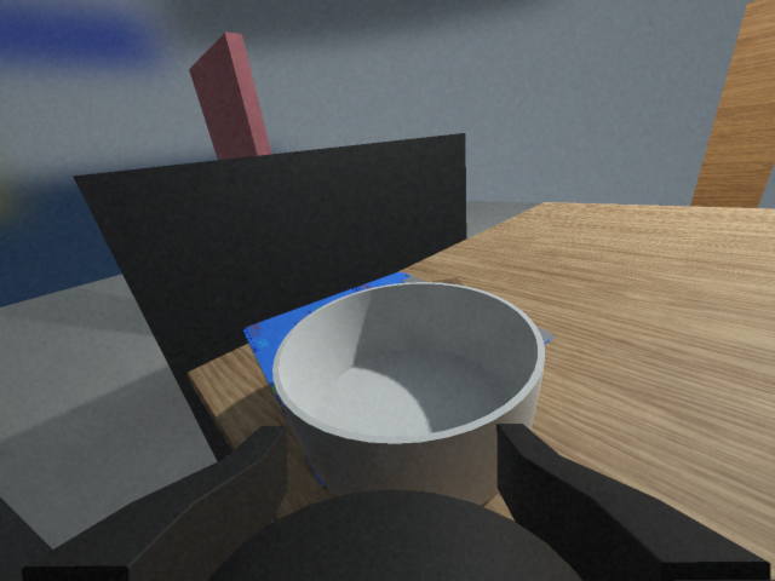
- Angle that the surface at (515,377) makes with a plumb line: 7°
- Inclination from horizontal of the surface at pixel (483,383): 0°
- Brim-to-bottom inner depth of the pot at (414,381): 8.9 cm
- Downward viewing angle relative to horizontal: 24°
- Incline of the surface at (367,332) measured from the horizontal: 84°
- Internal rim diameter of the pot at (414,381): 21.8 cm
